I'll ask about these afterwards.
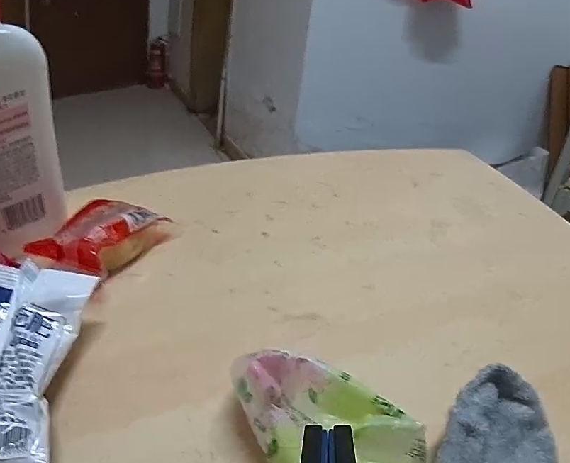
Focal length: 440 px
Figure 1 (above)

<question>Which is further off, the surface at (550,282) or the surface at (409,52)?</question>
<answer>The surface at (409,52).</answer>
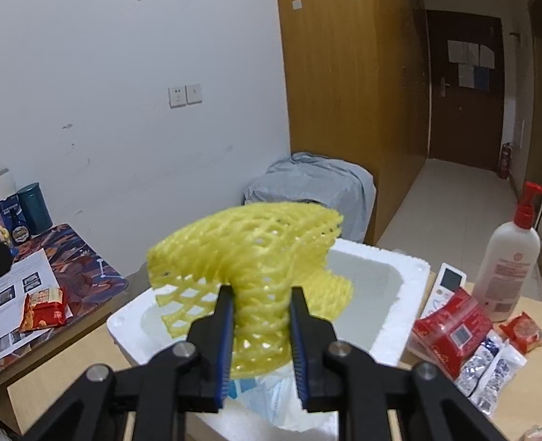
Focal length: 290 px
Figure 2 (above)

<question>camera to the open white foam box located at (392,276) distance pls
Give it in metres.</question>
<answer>0.20 metres.</answer>
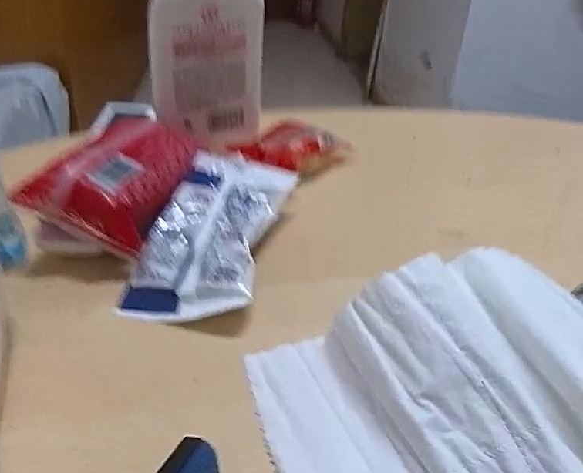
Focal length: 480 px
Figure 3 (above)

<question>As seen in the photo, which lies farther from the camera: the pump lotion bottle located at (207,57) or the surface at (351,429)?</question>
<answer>The pump lotion bottle located at (207,57).</answer>
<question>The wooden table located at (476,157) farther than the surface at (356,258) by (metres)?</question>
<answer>0.10 metres.</answer>
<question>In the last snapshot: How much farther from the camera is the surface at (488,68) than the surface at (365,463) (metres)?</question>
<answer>1.29 metres.</answer>
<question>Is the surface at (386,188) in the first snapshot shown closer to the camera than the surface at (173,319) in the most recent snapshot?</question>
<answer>Nope.</answer>
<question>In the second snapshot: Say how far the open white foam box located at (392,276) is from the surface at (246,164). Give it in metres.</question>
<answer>1.38 metres.</answer>
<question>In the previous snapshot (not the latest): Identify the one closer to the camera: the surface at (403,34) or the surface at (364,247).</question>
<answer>The surface at (364,247).</answer>
